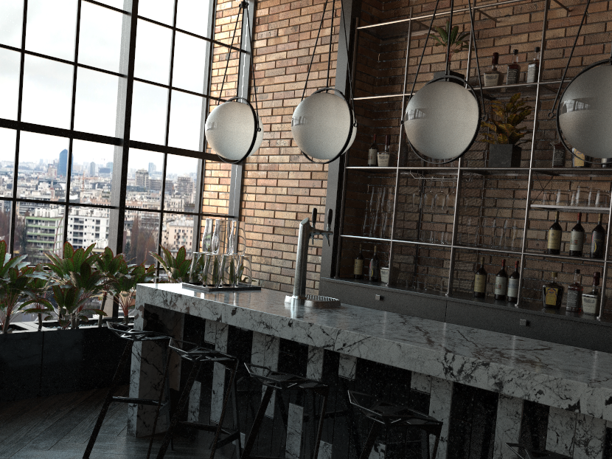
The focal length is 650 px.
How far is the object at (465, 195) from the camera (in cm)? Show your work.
Edges: (466, 175), (464, 211)
Real size ≈ 27.7 cm
Size in pixels = √((466 - 464)² + (211 - 175)²) = 36 px
Distance from the camera = focal length × real size / size in pixels = 650 × 27.7 / 36 = 500.1 cm
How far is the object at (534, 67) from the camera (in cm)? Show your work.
Edges: (536, 47), (531, 83)
Real size ≈ 25.6 cm
Size in pixels = √((536 - 531)² + (83 - 47)²) = 36 px
Distance from the camera = focal length × real size / size in pixels = 650 × 25.6 / 36 = 462.2 cm
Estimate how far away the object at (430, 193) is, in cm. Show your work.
Edges: (433, 179), (428, 208)
Real size ≈ 23.3 cm
Size in pixels = √((433 - 428)² + (208 - 179)²) = 29 px
Distance from the camera = focal length × real size / size in pixels = 650 × 23.3 / 29 = 522.2 cm
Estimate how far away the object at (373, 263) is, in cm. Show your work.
Edges: (375, 244), (375, 281)
Real size ≈ 30.8 cm
Size in pixels = 281 - 244 = 37 px
Distance from the camera = focal length × real size / size in pixels = 650 × 30.8 / 37 = 541.1 cm
